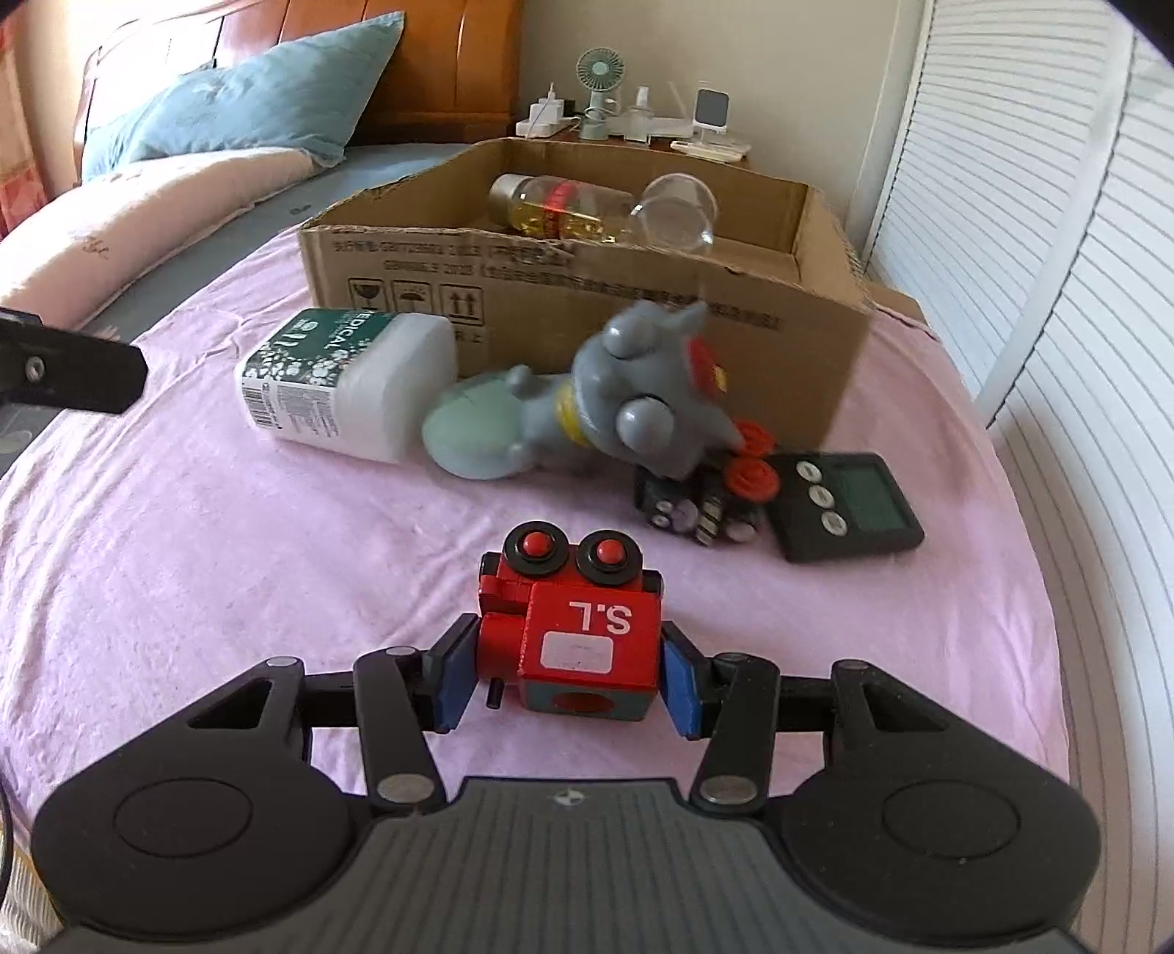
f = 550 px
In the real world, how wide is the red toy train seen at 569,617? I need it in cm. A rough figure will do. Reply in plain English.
Measured across, the red toy train seen at 569,617 comes to 5 cm.
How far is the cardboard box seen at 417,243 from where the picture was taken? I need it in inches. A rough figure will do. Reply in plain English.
Looking through the camera, the cardboard box seen at 417,243 is about 8 in away.
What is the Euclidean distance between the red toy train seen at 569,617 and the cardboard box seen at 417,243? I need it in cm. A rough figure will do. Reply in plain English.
The red toy train seen at 569,617 and the cardboard box seen at 417,243 sit about 16 cm from each other.
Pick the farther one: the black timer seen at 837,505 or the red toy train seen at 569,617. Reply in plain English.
Of the black timer seen at 837,505 and the red toy train seen at 569,617, the more remote from the camera is the black timer.
